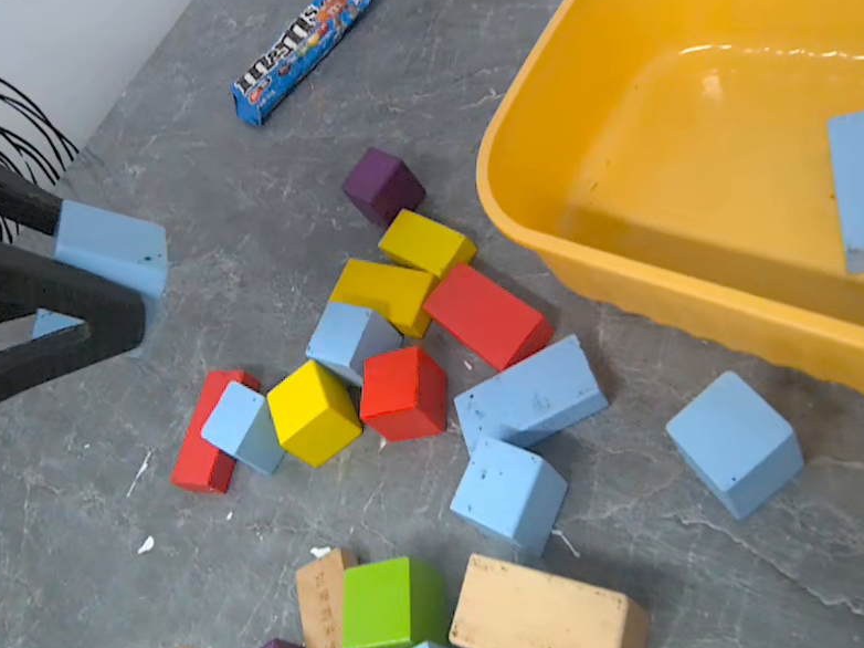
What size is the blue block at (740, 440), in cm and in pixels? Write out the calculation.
Physical size ≈ 3.2 cm
Opposite edges: (699, 477), (775, 411)
Apparent size = sqrt((775 - 699)^2 + (477 - 411)^2) = 101 px
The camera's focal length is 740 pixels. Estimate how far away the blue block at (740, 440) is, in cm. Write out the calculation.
Distance from the camera = focal length * physical size / apparent size = 740 * 3.2 / 101 = 23.4 cm
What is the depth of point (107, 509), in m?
0.425
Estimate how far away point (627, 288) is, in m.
0.278
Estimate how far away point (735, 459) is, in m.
0.242
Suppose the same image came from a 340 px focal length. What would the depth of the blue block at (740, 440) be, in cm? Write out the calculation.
Distance from the camera = focal length * physical size / apparent size = 340 * 3.2 / 101 = 10.8 cm
